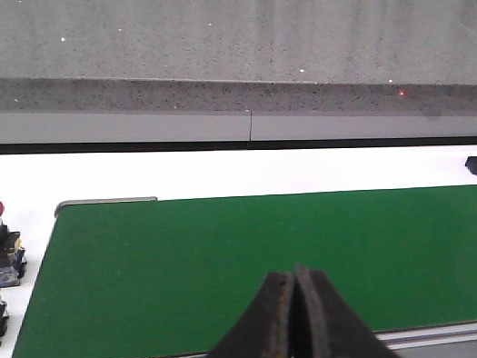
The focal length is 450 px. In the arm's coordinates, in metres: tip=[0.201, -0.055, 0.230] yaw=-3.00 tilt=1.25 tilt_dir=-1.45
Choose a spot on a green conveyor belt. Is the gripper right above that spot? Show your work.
Green conveyor belt: at (148, 279)
Spot straight below the gripper: below the image
Gap right in the image ~ -0.086 m
Gap up in the image ~ 0.145 m
Image right, in the arm's axes = (cos(yaw), sin(yaw)) = (cos(-3.00), sin(-3.00)) = (-0.990, -0.141)
Image up, in the arm's axes = (-sin(yaw), cos(yaw)) = (0.141, -0.990)
Move = gap right * image right + gap up * image up = -0.086 * (-0.990, -0.141) + 0.145 * (0.141, -0.990) = (0.106, -0.131) m
Goal = tip + move = (0.201, -0.055) + (0.106, -0.131) = (0.307, -0.186) m
Length of the move = sqrt(0.106**2 + (-0.131)**2) = 0.169 m
Lined up (within 0.02 m)? 0.169 >= 0.02, so no
